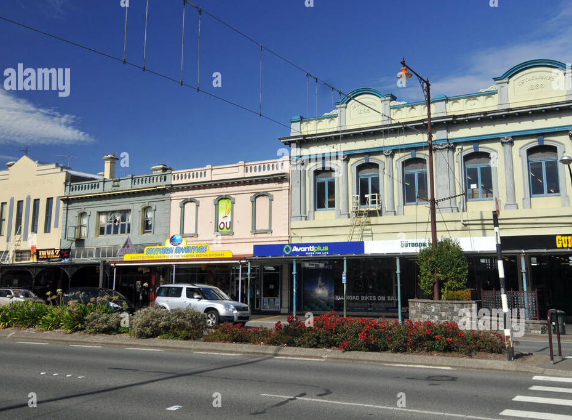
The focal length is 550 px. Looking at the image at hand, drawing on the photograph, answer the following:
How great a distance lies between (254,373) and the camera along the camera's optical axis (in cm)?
1193

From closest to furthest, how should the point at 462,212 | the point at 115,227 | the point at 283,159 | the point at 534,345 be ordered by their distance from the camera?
the point at 534,345, the point at 462,212, the point at 283,159, the point at 115,227

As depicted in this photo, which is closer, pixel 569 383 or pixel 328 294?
pixel 569 383

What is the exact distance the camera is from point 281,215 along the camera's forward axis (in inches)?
1230

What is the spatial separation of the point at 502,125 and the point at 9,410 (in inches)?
944

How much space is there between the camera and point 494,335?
14.8 metres

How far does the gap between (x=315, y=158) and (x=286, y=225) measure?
13.4ft

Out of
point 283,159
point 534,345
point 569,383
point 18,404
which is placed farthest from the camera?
point 283,159

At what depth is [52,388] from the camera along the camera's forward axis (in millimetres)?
10090

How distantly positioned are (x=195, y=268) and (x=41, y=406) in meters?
25.4

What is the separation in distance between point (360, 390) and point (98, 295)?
754 inches

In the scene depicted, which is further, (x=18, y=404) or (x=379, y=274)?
(x=379, y=274)

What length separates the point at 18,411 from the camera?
8.35 metres

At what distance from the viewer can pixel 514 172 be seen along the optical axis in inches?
1012

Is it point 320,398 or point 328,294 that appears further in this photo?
point 328,294

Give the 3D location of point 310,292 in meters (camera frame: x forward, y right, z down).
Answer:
(30.05, 1.33, 4.48)

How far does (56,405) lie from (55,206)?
34.2 meters

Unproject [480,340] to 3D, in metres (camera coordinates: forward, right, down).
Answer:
(14.32, 5.09, 3.41)

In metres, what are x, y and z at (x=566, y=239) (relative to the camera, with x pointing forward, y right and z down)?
(22.45, 11.63, 1.22)

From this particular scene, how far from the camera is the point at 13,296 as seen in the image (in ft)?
95.6

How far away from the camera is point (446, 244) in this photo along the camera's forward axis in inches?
810

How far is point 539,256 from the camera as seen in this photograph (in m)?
25.3

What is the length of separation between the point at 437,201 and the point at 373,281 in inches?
285
